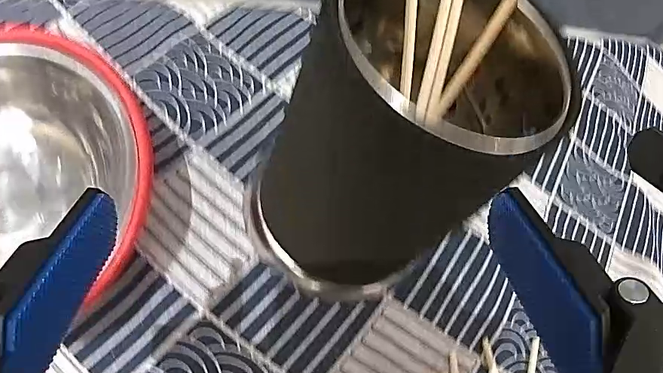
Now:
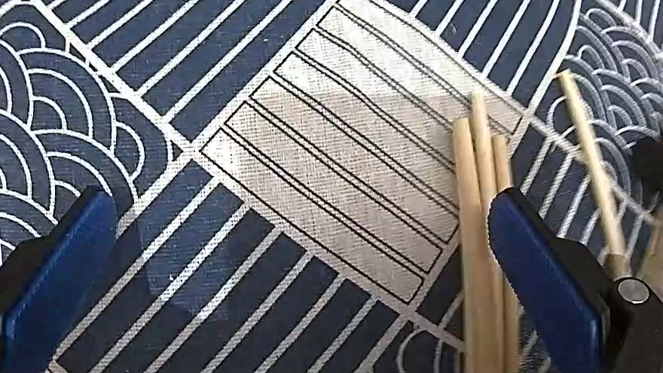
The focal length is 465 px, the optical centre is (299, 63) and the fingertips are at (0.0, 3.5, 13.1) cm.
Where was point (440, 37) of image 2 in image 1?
[435, 325]
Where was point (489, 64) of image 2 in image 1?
[462, 333]
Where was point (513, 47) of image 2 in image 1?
[475, 323]
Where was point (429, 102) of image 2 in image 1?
[429, 361]
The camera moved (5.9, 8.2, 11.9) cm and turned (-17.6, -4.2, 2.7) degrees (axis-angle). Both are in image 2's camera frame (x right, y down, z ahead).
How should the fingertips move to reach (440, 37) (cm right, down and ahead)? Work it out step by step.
Match in image 1: (435, 325)
Lens distortion: too large to triangulate
Depth ≈ 14.7 cm
Right of the camera ≈ 4.6 cm
Down from the camera ≈ -0.9 cm
From the fingertips = (right, down, depth) − fingertips = (4.6, -0.9, 14.7) − (0.0, 3.5, 13.1) = (4.6, -4.4, 1.6) cm
Between the fingers? no
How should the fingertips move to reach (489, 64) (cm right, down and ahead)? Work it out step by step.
Match in image 1: (462, 333)
Lens distortion: too large to triangulate
Depth ≈ 14.5 cm
Right of the camera ≈ 6.3 cm
Down from the camera ≈ 0.0 cm
From the fingertips = (right, down, depth) − fingertips = (6.3, 0.0, 14.5) − (0.0, 3.5, 13.1) = (6.3, -3.5, 1.4) cm
Between the fingers? no
